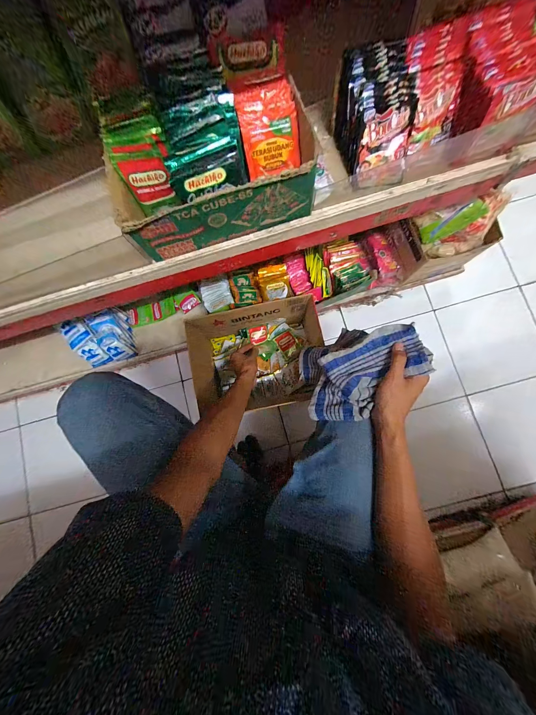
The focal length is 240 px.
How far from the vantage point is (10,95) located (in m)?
0.36

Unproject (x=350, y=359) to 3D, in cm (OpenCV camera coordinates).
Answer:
(14.2, 0.3, 42.1)

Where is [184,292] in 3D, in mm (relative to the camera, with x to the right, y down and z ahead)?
(-266, -208, 776)

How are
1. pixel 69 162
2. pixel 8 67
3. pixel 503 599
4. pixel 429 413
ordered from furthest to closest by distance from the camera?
1. pixel 429 413
2. pixel 503 599
3. pixel 69 162
4. pixel 8 67

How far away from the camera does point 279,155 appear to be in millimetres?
333

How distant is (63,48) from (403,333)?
66.1cm

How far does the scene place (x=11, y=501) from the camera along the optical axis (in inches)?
35.90

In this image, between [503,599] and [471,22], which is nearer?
[471,22]

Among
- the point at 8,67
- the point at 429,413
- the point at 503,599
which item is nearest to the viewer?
the point at 8,67

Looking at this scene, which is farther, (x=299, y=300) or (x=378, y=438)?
(x=299, y=300)

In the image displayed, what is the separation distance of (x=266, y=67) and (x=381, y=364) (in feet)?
1.39

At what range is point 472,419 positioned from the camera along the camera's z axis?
774 mm

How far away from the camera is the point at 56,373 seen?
85.6cm

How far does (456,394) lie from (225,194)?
90.9cm

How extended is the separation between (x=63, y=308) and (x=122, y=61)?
383mm

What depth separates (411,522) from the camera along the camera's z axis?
0.34 metres

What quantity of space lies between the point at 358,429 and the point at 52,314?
55.1 centimetres

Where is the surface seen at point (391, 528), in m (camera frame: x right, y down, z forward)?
(0.180, 0.248, 0.354)

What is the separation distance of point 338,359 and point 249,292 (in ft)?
1.33

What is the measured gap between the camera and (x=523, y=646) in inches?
19.80

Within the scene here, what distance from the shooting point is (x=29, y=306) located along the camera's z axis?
1.239 ft

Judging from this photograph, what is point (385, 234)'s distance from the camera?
73.4cm
